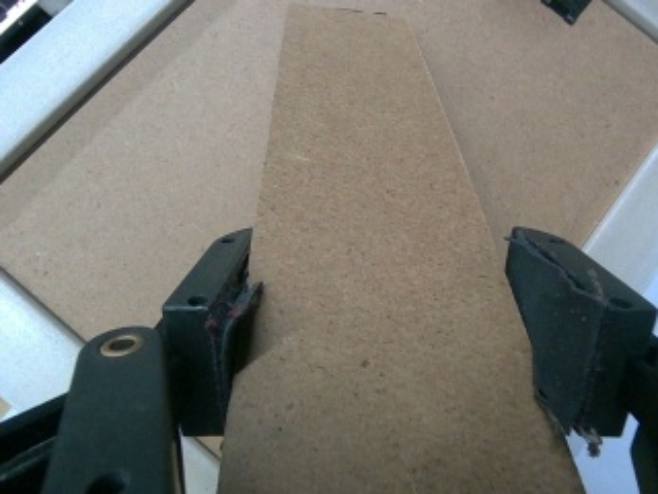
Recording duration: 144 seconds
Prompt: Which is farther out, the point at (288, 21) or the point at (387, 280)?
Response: the point at (288, 21)

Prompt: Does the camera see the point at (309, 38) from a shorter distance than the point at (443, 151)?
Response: no

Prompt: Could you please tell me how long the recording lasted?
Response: The recording lasted 144 seconds.

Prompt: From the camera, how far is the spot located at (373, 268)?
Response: 90 millimetres

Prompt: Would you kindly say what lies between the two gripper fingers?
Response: A long, flat brown board lies between the two gripper fingers.

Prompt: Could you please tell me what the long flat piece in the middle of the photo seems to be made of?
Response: It seems to be made of brown fibreboard or a similar pressed board.

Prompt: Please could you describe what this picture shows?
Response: The picture shows two worn black gripper fingers on either side of a long, flat brown board, with another brown surface and pale metallic-looking bars behind it.

